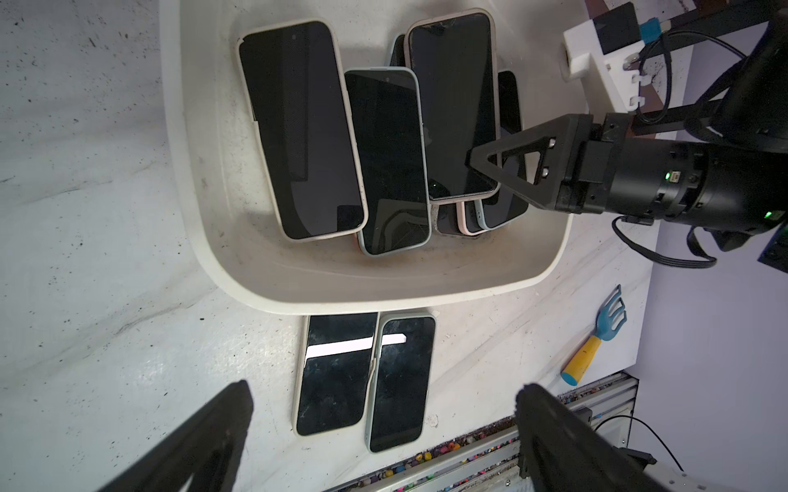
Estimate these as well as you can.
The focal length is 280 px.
What lateral and vertical jog brings the TCP onto the line toward the uppermost phone located at (450, 43)? [millimeters] No need to be exact. Answer: right 55 and up 125
Forward distance along the approach axis, fingertips to the uppermost phone located at (450, 43)? [millimeters] No need to be exact. Answer: 229
